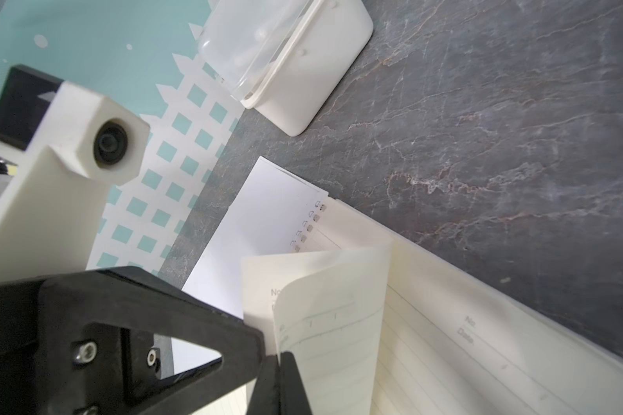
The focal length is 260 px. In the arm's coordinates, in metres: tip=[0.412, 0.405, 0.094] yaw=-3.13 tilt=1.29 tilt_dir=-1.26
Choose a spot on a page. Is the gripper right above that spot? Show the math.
Page: pixel (497, 392)
Spot straight below the gripper: (325, 388)
Gap right in the picture ≈ 0.048 m
Gap up in the picture ≈ -0.001 m
Picture right, in the arm's axes = (cos(yaw), sin(yaw)) = (cos(-3.13), sin(-3.13)) = (-1.000, -0.012)
Picture up, in the arm's axes = (-sin(yaw), cos(yaw)) = (0.012, -1.000)
Move = gap right × picture right + gap up × picture up = 0.048 × (-1.000, -0.012) + (-0.001) × (0.012, -1.000) = (-0.048, 0.000) m
Target = tip + move = (0.412, 0.405) + (-0.048, 0.000) = (0.364, 0.405) m
Length of the move = √((-0.048)² + 0.000²) = 0.048 m
Lined up (within 0.02 m)? 0.048 ≥ 0.02, so no
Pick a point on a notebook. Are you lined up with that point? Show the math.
Notebook: pixel (445, 378)
Spot straight below the gripper: (325, 388)
Gap right in the picture ≈ 0.031 m
Gap up in the picture ≈ 0.007 m
Picture right, in the arm's axes = (cos(yaw), sin(yaw)) = (cos(-3.13), sin(-3.13)) = (-1.000, -0.012)
Picture up, in the arm's axes = (-sin(yaw), cos(yaw)) = (0.012, -1.000)
Move = gap right × picture right + gap up × picture up = 0.031 × (-1.000, -0.012) + 0.007 × (0.012, -1.000) = (-0.031, -0.007) m
Target = tip + move = (0.412, 0.405) + (-0.031, -0.007) = (0.381, 0.398) m
Length of the move = √((-0.031)² + (-0.007)²) = 0.032 m
Lined up (within 0.02 m)? 0.032 ≥ 0.02, so no
